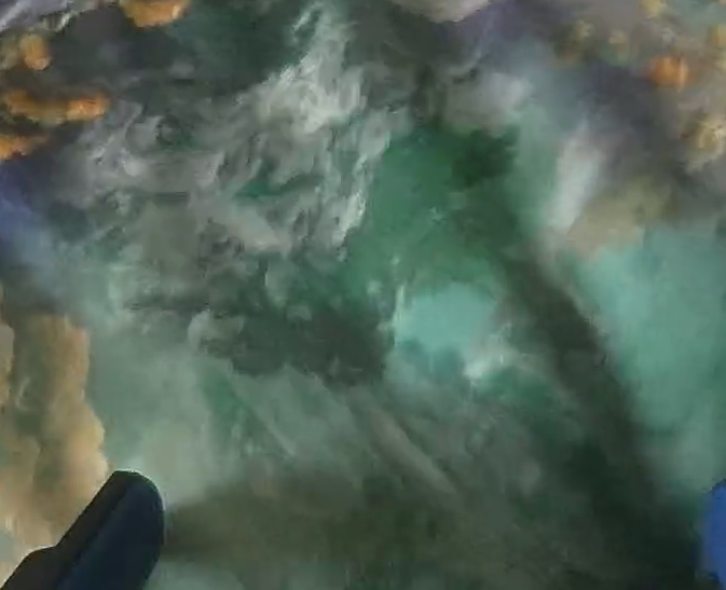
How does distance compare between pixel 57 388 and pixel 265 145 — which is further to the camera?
pixel 265 145

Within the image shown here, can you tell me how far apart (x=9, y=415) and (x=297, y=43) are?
148 mm

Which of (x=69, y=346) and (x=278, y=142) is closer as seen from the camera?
(x=69, y=346)

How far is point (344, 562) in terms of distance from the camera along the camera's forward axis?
124 mm

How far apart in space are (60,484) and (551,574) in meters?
0.105

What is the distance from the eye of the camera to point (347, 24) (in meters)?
0.219

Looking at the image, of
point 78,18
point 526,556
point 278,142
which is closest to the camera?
point 526,556

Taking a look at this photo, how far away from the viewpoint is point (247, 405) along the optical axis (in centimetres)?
14.3

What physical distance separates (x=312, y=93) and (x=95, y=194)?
7.3cm

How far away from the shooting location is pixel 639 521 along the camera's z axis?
0.123 meters

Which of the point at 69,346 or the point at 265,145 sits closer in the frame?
the point at 69,346

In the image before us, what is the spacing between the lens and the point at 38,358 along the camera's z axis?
154mm

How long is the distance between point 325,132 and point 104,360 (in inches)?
3.52

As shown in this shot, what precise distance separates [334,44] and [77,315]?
4.72 inches

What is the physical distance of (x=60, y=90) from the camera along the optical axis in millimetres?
218

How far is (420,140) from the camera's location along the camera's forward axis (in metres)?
0.182

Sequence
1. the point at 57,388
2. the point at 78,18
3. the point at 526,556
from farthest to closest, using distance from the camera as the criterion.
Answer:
the point at 78,18, the point at 57,388, the point at 526,556

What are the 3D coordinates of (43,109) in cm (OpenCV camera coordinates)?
(-11.5, -6.5, 21.3)

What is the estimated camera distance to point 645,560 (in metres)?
0.121

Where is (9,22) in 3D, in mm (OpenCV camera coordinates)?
(-262, -195, 409)

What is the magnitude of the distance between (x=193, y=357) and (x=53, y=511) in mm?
48

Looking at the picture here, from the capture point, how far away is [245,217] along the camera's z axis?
0.582ft

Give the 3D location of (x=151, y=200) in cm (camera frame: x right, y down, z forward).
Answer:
(-6.1, -2.7, 18.4)
